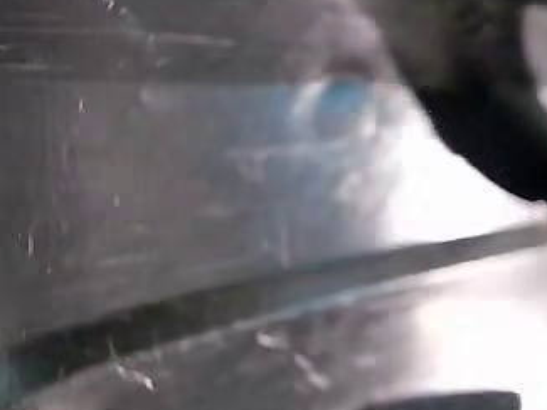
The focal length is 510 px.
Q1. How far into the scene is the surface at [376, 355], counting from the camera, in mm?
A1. 114mm

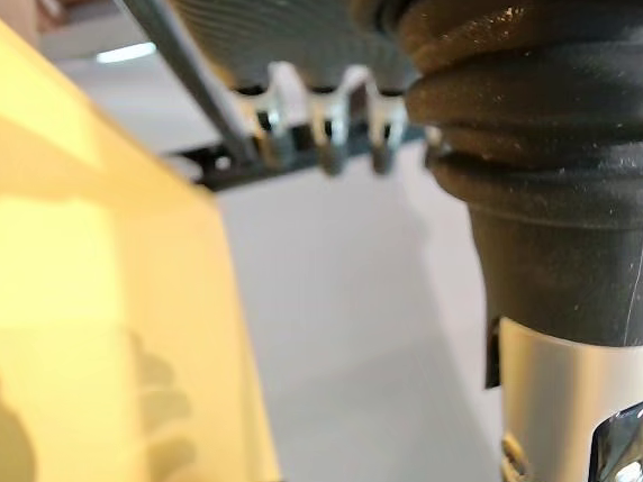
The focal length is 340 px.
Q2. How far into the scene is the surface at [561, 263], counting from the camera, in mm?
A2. 51mm

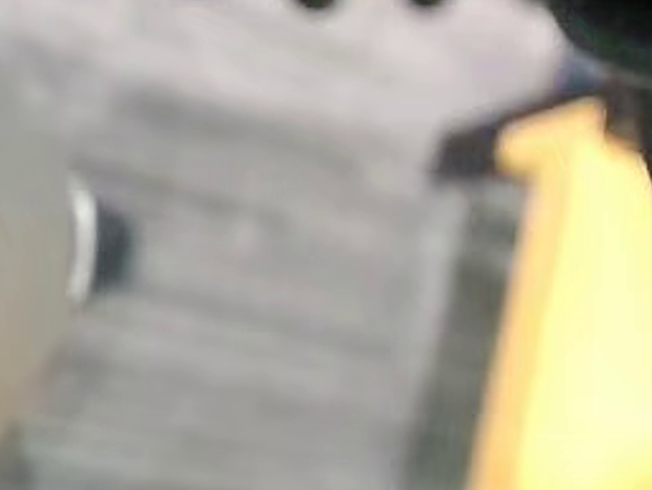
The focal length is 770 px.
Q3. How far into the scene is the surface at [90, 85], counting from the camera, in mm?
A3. 518mm

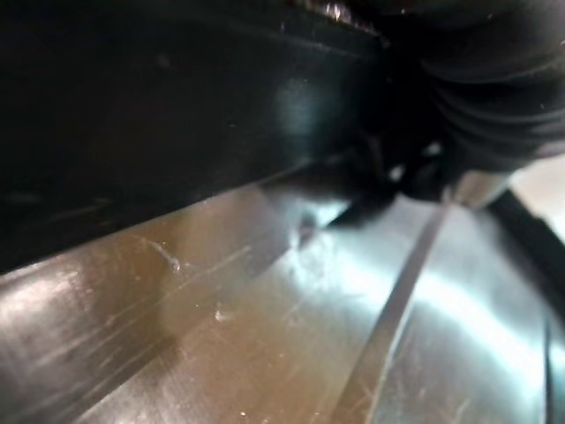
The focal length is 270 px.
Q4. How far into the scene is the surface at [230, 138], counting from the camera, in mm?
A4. 54mm

